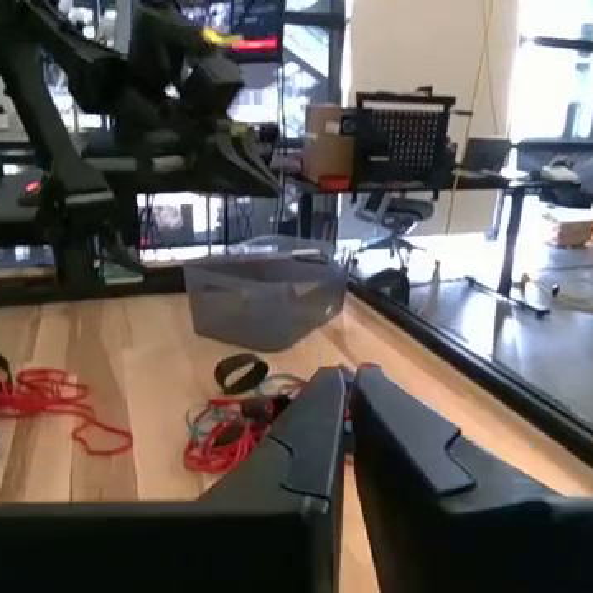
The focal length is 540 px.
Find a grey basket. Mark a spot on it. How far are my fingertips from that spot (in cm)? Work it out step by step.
Where the fingertips would meet: at (354, 390), depth: about 10.9 cm
Grey basket: at (267, 297), depth: about 54.7 cm
Forward = object depth - fingertip depth = 54.7 - 10.9 = 43.8 cm
Right of the fingertips: about -4.6 cm
Down from the fingertips: about -2.0 cm
Distance = sqrt(forward^2 + right^2 + down^2) = sqrt(43.8^2 + (-4.6)^2 + (-2.0)^2) = 44.1 cm
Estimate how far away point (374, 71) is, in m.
3.556
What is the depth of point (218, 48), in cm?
50.8
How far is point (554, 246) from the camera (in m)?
4.535
